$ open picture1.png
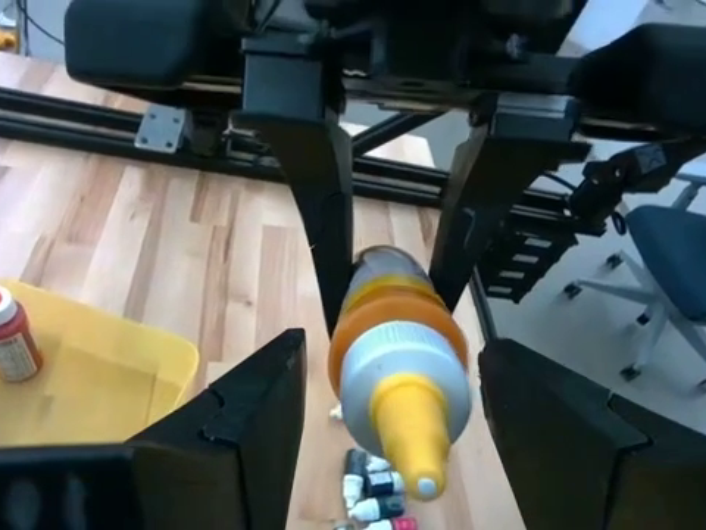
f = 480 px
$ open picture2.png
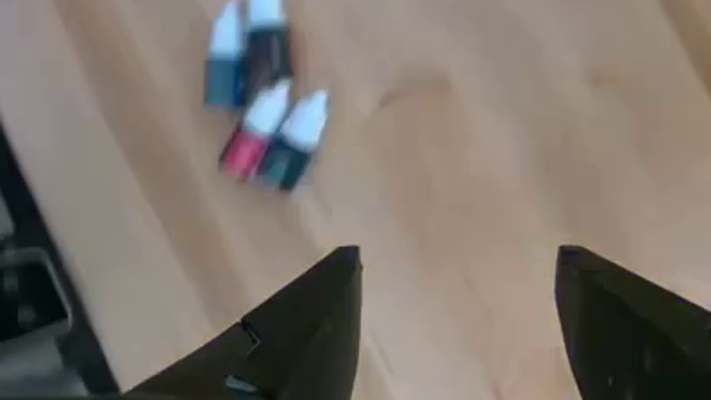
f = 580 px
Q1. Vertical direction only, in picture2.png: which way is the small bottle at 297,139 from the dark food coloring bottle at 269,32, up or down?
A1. Down

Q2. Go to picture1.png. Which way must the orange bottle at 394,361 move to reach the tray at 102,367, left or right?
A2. Left

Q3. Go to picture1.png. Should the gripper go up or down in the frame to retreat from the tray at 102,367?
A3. Up

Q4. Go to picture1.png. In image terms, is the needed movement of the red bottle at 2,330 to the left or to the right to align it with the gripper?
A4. Right

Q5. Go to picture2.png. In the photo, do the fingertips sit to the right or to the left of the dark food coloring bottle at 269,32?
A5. Right

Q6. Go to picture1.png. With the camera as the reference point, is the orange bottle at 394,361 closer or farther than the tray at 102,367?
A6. Closer

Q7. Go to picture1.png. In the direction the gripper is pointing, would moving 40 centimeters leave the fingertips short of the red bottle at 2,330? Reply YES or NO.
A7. NO

